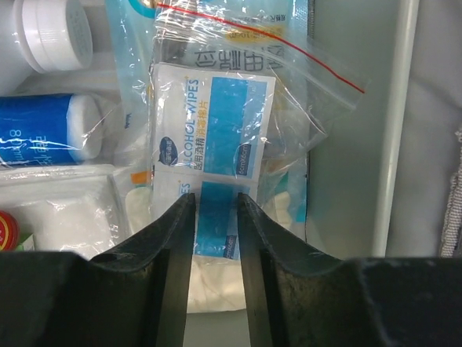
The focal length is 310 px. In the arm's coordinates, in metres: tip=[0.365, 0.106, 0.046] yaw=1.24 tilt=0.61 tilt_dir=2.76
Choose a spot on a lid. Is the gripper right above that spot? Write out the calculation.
Lid: at (52, 20)
Going straight down, the gripper lands at: (214, 200)
Gap right in the image ≈ -0.060 m
Gap up in the image ≈ 0.078 m
Image right, in the arm's axes = (cos(yaw), sin(yaw)) = (cos(1.24), sin(1.24)) = (0.325, 0.946)
Image up, in the arm's axes = (-sin(yaw), cos(yaw)) = (-0.946, 0.325)
Move = gap right · image right + gap up · image up = -0.060 · (0.325, 0.946) + 0.078 · (-0.946, 0.325) = (-0.093, -0.031) m
New position = tip + move = (0.365, 0.106) + (-0.093, -0.031) = (0.272, 0.075) m
Length of the move = √((-0.093)² + (-0.031)²) = 0.098 m
Lined up (within 0.02 m)? 0.098 ≥ 0.02, so no
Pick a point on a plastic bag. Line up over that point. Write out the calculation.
Plastic bag: at (256, 115)
Going straight down, the gripper lands at: (214, 200)
Gap right in the image ≈ 0.017 m
Gap up in the image ≈ 0.042 m
Image right, in the arm's axes = (cos(yaw), sin(yaw)) = (cos(1.24), sin(1.24)) = (0.325, 0.946)
Image up, in the arm's axes = (-sin(yaw), cos(yaw)) = (-0.946, 0.325)
Move = gap right · image right + gap up · image up = 0.017 · (0.325, 0.946) + 0.042 · (-0.946, 0.325) = (-0.034, 0.030) m
New position = tip + move = (0.365, 0.106) + (-0.034, 0.030) = (0.331, 0.136) m
Length of the move = √((-0.034)² + 0.030²) = 0.045 m
Lined up before moving (within 0.02 m)? 0.045 ≥ 0.02, so no
